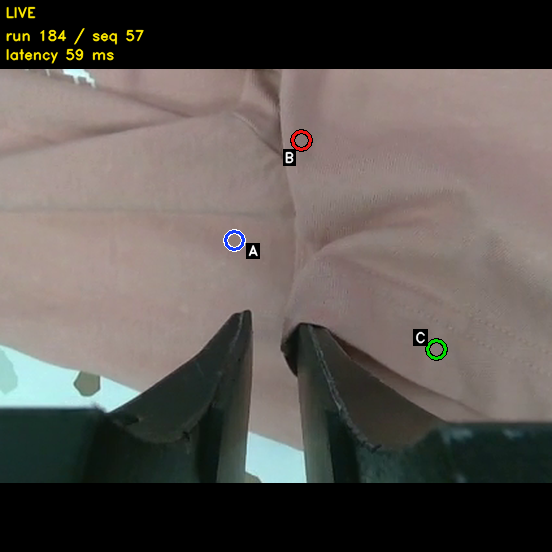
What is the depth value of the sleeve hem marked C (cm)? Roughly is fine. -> 17 centimetres
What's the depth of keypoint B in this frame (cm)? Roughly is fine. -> 15 centimetres
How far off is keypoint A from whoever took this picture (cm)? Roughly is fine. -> 18 centimetres
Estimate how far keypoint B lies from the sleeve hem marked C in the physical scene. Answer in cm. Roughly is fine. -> 8 centimetres
